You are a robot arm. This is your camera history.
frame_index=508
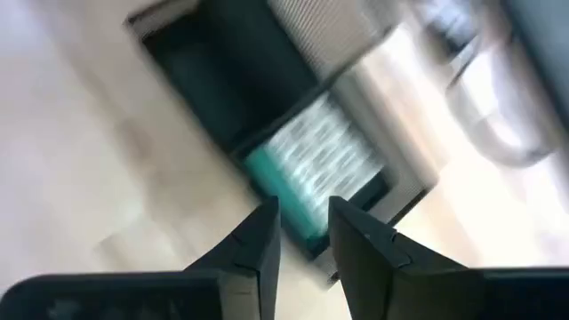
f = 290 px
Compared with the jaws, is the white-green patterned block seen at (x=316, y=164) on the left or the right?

right

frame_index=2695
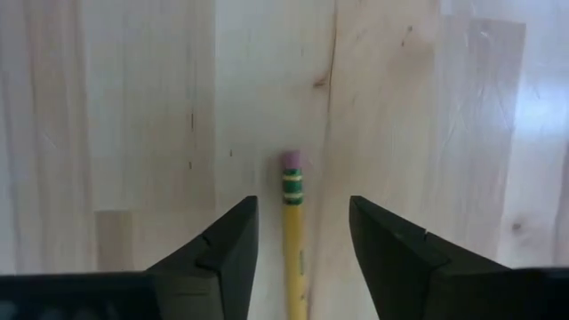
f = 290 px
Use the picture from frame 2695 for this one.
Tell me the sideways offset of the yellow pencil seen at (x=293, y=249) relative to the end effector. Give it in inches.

left 0.2

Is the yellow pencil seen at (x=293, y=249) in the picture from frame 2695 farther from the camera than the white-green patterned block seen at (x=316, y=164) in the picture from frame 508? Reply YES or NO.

NO

